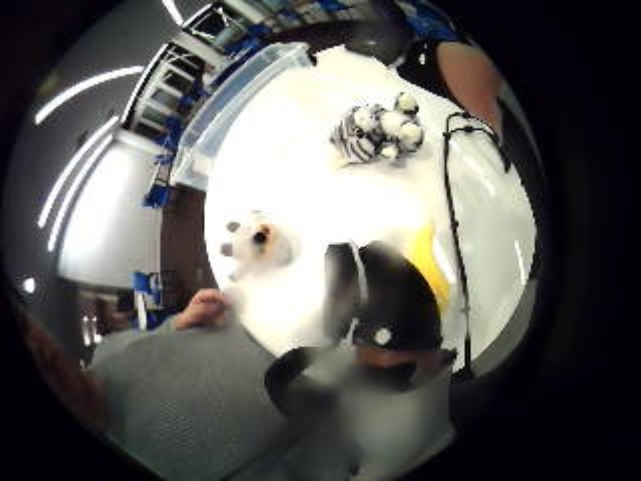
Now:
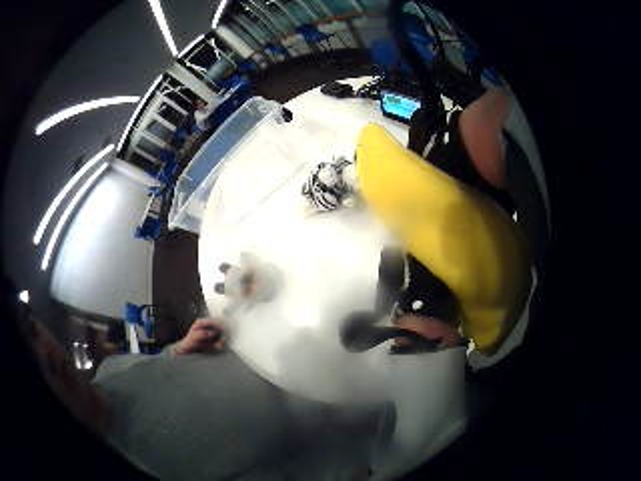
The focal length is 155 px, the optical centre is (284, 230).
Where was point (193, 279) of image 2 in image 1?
[200, 243]
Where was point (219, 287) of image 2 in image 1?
[226, 249]
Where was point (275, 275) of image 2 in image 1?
[293, 236]
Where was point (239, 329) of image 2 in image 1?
[248, 297]
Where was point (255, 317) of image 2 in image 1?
[267, 284]
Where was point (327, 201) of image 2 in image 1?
[363, 149]
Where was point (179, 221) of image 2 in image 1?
[182, 176]
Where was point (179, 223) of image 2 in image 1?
[182, 178]
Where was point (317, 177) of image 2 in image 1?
[352, 119]
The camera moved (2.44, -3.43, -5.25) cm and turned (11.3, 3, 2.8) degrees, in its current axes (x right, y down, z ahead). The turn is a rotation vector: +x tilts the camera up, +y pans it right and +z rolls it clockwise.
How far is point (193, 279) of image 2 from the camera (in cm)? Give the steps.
Match in image 1: (200, 243)
Lens distortion: too large to triangulate
Estimated depth ≈ 201.2 cm
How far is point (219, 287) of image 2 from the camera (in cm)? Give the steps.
Match in image 1: (226, 249)
Lens distortion: small
Without the rotation = (226, 249) rotated by (-11.3, -3, -2.8) degrees = (215, 285)
Parallax in x = 215 - 219 = -4 px, too small to triangulate
Estimated depth ≈ 33.1 cm
